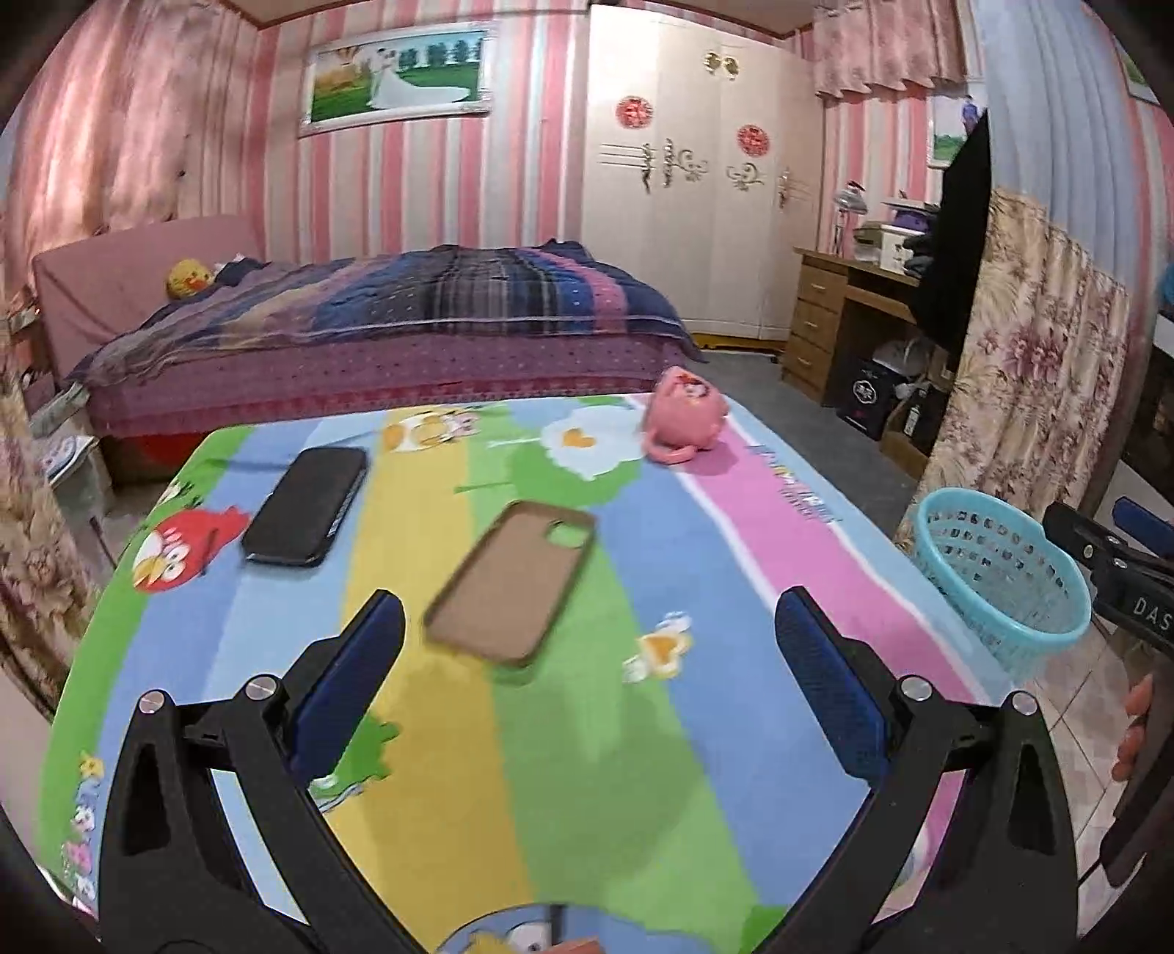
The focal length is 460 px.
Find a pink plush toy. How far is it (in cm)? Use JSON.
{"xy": [682, 414], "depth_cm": 43.2}
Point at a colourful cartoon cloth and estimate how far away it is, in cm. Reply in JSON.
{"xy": [513, 770], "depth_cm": 18.4}
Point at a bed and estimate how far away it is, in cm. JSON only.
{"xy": [382, 345], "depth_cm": 103.8}
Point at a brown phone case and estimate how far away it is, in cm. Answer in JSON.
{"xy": [511, 583], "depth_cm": 29.1}
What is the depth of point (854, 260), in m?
1.604
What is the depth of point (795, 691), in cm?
22.4
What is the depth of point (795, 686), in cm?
22.7
